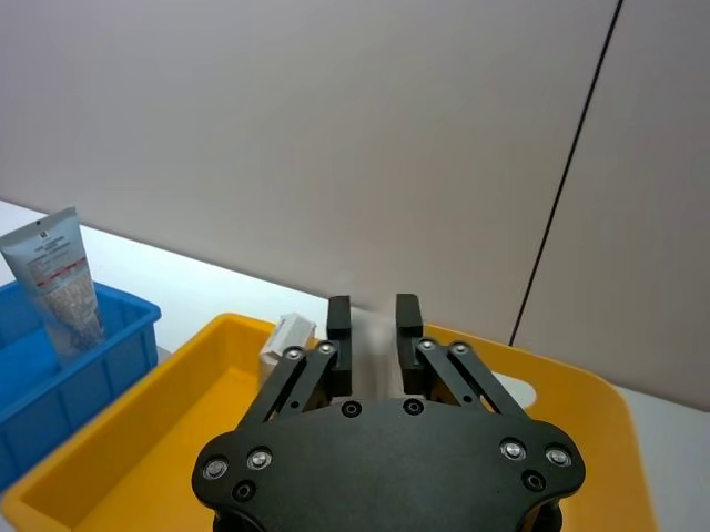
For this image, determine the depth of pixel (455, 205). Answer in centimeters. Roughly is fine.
Pixel (455, 205) has a depth from the camera of 45 centimeters.
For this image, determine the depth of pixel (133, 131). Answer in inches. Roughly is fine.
The z-distance from the camera to pixel (133, 131) is 23 inches.
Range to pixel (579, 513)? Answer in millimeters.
From the viewpoint of this photo, pixel (579, 513) is 320 millimeters away.
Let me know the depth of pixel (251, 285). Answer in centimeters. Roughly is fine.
In camera coordinates, pixel (251, 285) has a depth of 60 centimeters.
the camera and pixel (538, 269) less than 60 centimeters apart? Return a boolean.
True
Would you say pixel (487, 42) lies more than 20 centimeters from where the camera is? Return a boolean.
True
